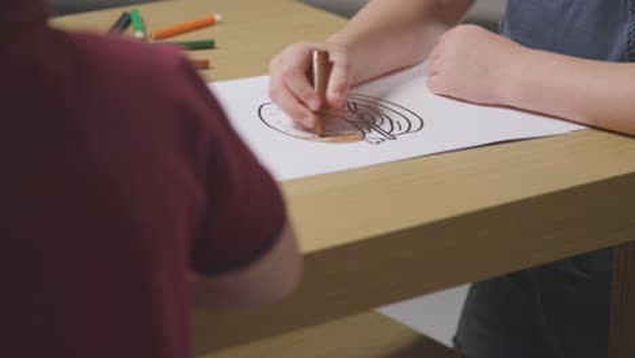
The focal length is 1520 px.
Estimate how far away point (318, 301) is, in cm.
129.2
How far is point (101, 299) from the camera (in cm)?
101.5
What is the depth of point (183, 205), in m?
1.039
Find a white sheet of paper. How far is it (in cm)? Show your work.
Location: (372, 126)
Opposite edges: (234, 126), (581, 126)
Apparent size = 581 - 234 = 347 px
Actual size ≈ 35.0 cm
Distance = focal length · actual size / apparent size = 1520 · 35.0 / 347 = 153.3 cm
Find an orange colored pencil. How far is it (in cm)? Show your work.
Location: (186, 26)
Opposite edges: (151, 35), (221, 16)
Apparent size = √((221 - 151)² + (35 - 16)²) = 73 px
Actual size ≈ 9.0 cm
Distance = focal length · actual size / apparent size = 1520 · 9.0 / 73 = 187.4 cm
